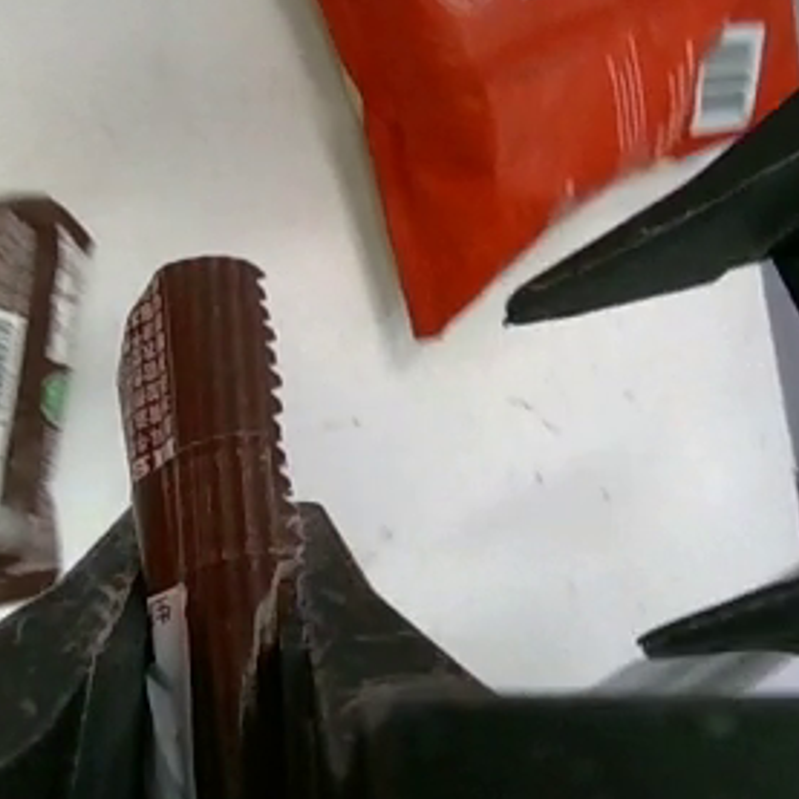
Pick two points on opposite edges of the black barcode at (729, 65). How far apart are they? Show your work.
Actual size ≈ 5.1 cm
Opposite edges: (721, 134), (735, 23)
Size in pixels = √((735 - 721)² + (134 - 23)²) = 112 px
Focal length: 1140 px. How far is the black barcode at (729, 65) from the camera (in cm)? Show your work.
Distance = focal length × actual size / size in pixels = 1140 × 5.1 / 112 = 51.9 cm
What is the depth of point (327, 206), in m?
0.46
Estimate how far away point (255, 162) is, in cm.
43.6
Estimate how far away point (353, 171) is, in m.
0.47
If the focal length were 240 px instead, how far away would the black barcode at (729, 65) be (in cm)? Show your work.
Distance = focal length × actual size / size in pixels = 240 × 5.1 / 112 = 10.9 cm
